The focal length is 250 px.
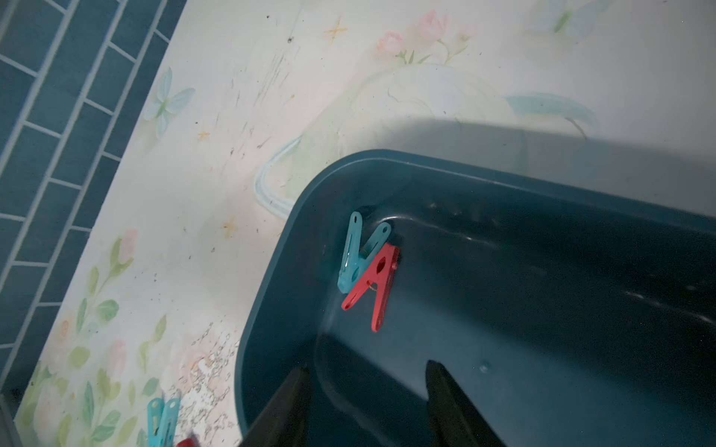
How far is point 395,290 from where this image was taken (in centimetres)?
17.8

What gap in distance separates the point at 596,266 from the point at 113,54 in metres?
0.641

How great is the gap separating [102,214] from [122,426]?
0.282m

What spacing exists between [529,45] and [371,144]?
0.130 metres

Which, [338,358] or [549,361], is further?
[338,358]

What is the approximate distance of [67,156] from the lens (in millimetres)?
385

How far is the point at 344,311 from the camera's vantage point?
0.624ft

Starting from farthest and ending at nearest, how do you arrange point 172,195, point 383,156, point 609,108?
point 172,195 > point 609,108 > point 383,156

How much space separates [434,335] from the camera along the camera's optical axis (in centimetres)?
16.2

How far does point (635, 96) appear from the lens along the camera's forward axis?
150 millimetres

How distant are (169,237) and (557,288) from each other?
37.9 cm

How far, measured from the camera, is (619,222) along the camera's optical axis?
96mm

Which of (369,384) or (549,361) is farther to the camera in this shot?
(369,384)

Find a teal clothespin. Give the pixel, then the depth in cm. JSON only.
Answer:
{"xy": [354, 251], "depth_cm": 18.1}

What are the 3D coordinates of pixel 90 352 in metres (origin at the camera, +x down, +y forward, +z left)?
(0.144, 0.318, 0.345)

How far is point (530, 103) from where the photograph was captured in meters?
0.172

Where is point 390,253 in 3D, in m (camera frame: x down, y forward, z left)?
(0.014, 0.176, -0.020)

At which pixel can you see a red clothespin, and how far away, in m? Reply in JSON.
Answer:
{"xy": [383, 280], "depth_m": 0.174}

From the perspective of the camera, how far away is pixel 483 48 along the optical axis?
0.194m
